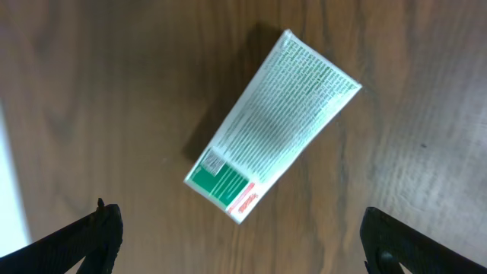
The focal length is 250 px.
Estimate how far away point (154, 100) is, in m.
0.192
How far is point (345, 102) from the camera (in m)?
0.130
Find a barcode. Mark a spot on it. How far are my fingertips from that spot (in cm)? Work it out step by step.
Where the fingertips would meet: pixel (240, 226), depth ≈ 9.5 cm
Barcode: pixel (211, 163), depth ≈ 16.5 cm
Ahead = object depth - fingertip depth = 16.5 - 9.5 = 7.0 cm
Right of the fingertips ≈ -1.9 cm
Down from the fingertips ≈ -1.7 cm
Distance = √(ahead² + right² + down²) = √(7.0² + (-1.9)² + (-1.7)²) = 7.4 cm
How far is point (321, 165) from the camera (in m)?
0.171
